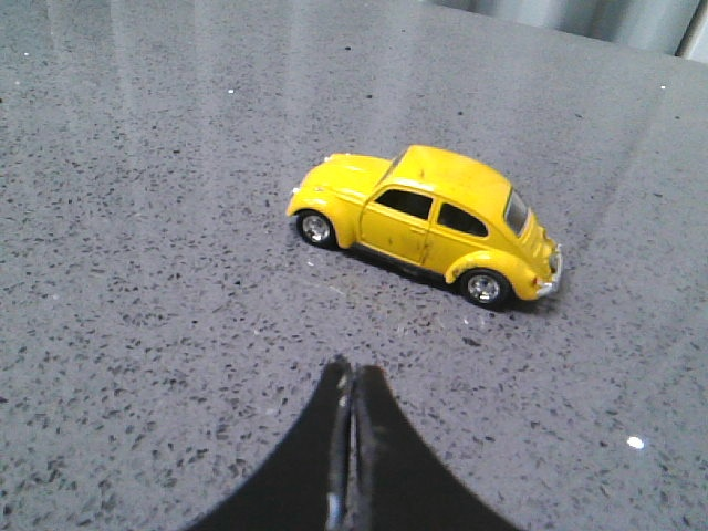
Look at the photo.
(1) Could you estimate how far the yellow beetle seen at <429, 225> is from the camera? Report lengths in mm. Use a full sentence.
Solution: From the lens, the yellow beetle seen at <429, 225> is about 198mm away.
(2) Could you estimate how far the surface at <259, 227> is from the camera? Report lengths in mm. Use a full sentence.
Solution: From the lens, the surface at <259, 227> is about 225mm away.
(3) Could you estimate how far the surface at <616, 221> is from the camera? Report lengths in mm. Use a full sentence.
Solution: From the lens, the surface at <616, 221> is about 271mm away.
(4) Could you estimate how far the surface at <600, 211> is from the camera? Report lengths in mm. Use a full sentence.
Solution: From the lens, the surface at <600, 211> is about 276mm away.
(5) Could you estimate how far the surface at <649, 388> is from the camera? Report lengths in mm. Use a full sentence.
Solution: From the lens, the surface at <649, 388> is about 185mm away.
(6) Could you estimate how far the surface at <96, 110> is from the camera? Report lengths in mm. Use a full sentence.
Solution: From the lens, the surface at <96, 110> is about 283mm away.
